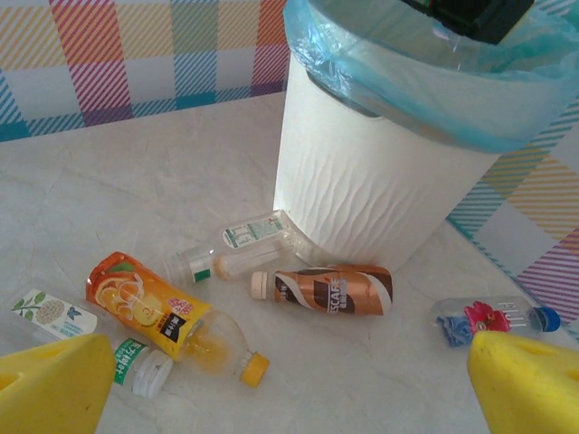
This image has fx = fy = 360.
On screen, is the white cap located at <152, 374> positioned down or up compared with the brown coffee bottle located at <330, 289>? down
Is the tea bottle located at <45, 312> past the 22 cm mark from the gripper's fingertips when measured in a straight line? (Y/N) Y
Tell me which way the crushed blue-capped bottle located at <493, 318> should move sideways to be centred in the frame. left
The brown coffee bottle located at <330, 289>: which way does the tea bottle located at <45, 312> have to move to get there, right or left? right
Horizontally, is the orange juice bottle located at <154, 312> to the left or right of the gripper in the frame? left
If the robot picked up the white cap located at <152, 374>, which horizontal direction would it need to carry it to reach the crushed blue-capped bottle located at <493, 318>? right
